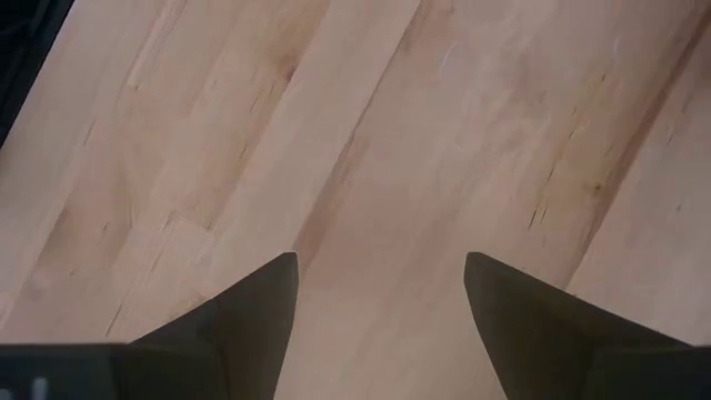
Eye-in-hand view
Input: How far into the scene is the surface at (428, 188), counting from the camera in inches? Use a full sentence.
Output: From where the picture was taken, the surface at (428, 188) is about 7.6 inches away.
Input: What distance separates the surface at (54, 327) from the camera in inches? Use a full sentence.
Output: The surface at (54, 327) is at a depth of 8.4 inches.
Input: what depth is the surface at (390, 346) at
Give it in inches. Use a full sentence.
Output: Measured from the camera, the surface at (390, 346) is 7.6 inches away.
Input: What distance is the surface at (426, 110) from the camera at in inches? Use a full sentence.
Output: The distance from the camera to the surface at (426, 110) is 7.7 inches.
